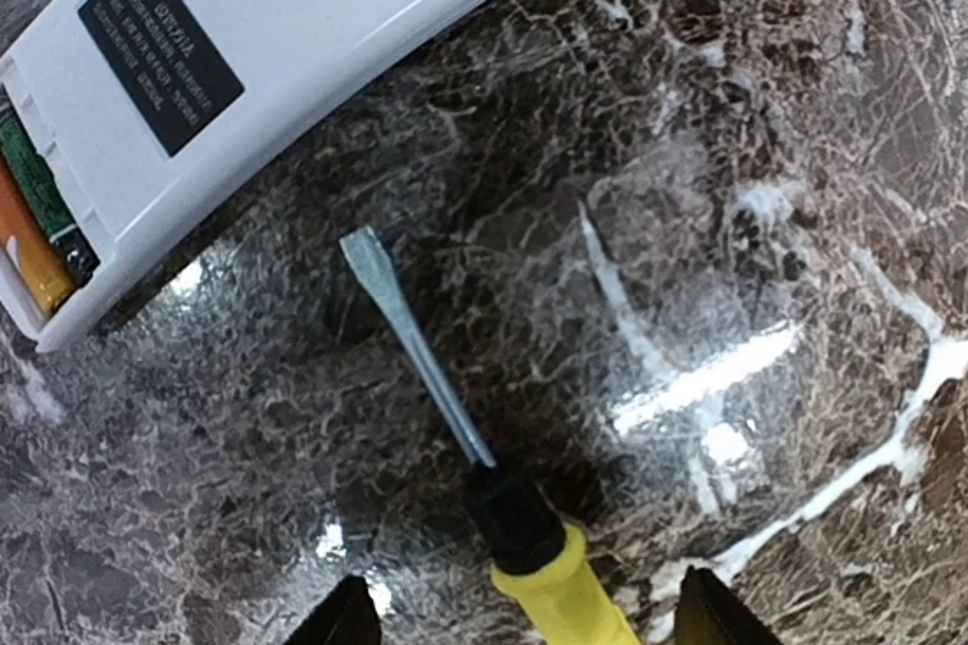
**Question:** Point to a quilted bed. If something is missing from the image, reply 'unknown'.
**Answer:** unknown

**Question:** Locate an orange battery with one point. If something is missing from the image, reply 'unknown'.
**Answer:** x=13, y=221

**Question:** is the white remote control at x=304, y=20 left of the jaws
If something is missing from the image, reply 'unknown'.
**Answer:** yes

